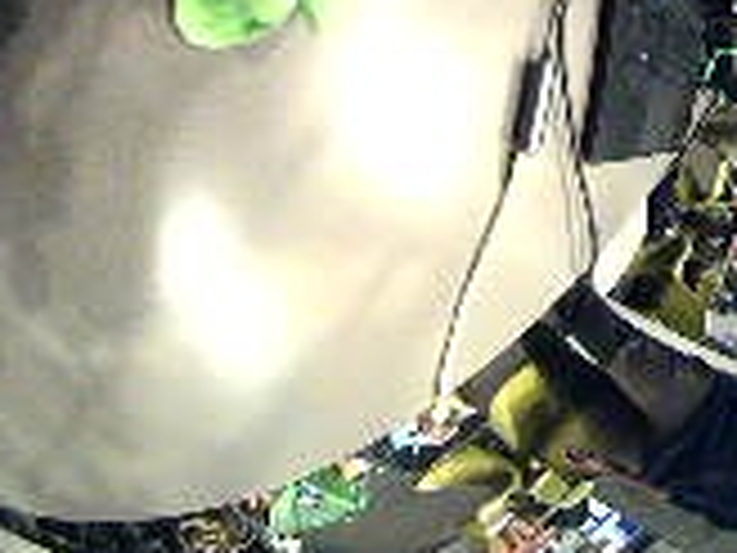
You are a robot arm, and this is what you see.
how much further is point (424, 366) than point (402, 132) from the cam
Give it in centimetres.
12.4
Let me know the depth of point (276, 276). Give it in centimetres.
17.8
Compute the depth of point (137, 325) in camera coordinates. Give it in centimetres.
16.2
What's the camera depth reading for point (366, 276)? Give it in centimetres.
20.4
